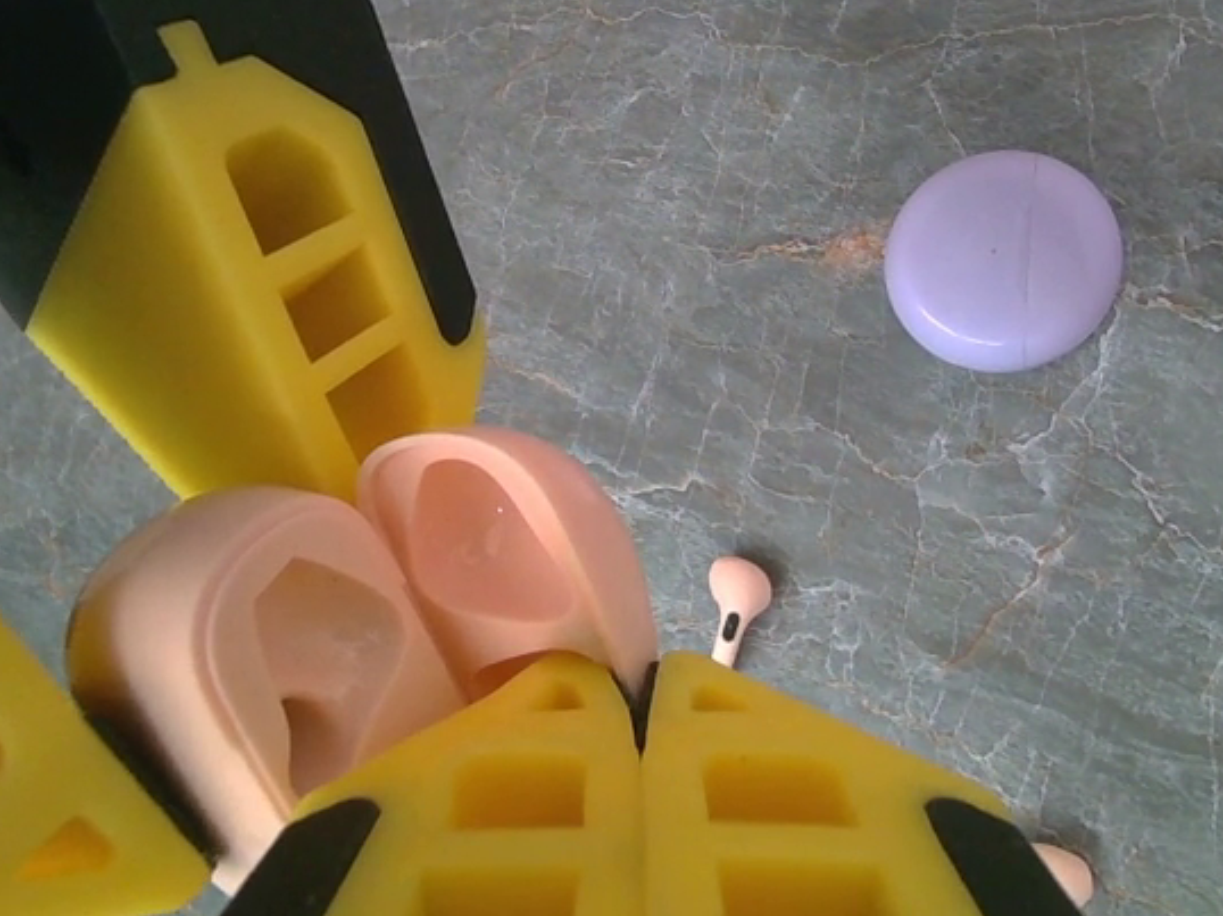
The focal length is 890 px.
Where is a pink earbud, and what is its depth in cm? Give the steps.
Pixel: (737, 583)
Opposite edges: (741, 558), (741, 644)
Size in pixels = 644 - 558 = 86 px
Physical size: about 2.0 cm
Depth = focal length * physical size / size in pixels = 890 * 2.0 / 86 = 20.7 cm
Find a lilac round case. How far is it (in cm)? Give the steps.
Pixel: (1005, 248)
Opposite edges: (885, 262), (1121, 262)
Size in pixels = 1121 - 885 = 236 px
Physical size: about 4.8 cm
Depth = focal length * physical size / size in pixels = 890 * 4.8 / 236 = 18.1 cm
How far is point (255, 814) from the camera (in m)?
0.072
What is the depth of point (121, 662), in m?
0.071
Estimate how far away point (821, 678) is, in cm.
21.6
